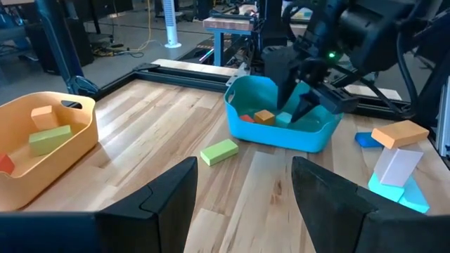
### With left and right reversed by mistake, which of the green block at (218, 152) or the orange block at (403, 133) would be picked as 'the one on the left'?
the orange block

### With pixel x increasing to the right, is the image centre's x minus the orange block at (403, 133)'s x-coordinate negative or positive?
negative

